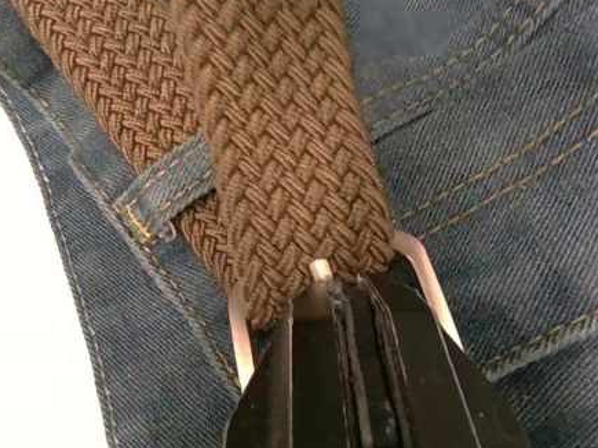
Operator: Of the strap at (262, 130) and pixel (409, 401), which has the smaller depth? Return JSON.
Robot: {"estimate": "pixel (409, 401)"}
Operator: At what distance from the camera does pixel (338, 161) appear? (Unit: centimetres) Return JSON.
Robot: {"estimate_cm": 9.1}
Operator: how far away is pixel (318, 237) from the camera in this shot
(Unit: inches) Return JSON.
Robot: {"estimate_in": 3.5}
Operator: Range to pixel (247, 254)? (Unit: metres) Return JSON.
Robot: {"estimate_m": 0.092}
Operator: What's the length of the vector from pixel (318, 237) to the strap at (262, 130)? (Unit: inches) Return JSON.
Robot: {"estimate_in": 0.8}
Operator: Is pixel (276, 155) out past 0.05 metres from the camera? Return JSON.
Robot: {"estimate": true}
